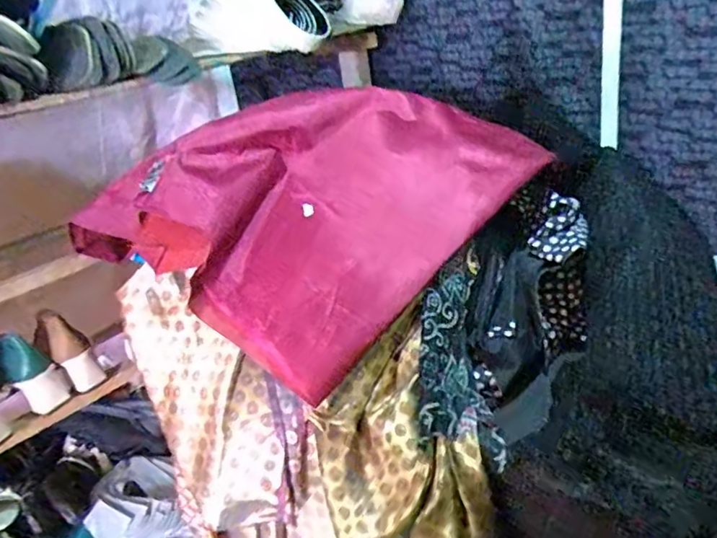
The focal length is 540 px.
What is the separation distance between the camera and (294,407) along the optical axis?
0.663 m

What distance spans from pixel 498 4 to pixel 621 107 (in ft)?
0.958

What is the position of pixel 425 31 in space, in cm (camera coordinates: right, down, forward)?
(14.2, -50.0, 114.1)

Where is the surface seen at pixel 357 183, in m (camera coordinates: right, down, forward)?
(-0.002, -0.124, 0.785)

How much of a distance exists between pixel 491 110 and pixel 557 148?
0.520 feet

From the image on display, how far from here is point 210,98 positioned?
1.417m

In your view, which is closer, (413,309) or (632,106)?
(413,309)

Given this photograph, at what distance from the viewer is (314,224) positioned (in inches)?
29.56

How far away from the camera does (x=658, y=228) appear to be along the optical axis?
3.360ft

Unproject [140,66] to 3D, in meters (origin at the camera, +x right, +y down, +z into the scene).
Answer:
(-0.322, -0.299, 0.800)

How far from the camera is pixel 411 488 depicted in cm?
63.2

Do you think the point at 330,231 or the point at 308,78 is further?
the point at 308,78

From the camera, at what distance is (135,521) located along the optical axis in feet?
2.854

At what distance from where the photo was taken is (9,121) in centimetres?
77.4

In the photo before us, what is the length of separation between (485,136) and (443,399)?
397mm

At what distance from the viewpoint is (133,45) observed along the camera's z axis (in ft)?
2.546

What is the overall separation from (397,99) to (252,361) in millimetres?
484

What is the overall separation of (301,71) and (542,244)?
75.2 cm

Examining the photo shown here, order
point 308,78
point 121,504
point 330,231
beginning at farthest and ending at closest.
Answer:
point 308,78, point 121,504, point 330,231

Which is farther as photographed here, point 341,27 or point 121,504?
point 341,27

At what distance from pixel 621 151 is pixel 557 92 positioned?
0.161 metres

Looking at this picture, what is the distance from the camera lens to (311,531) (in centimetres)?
70.9

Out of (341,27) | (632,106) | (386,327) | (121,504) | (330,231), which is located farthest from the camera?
(341,27)
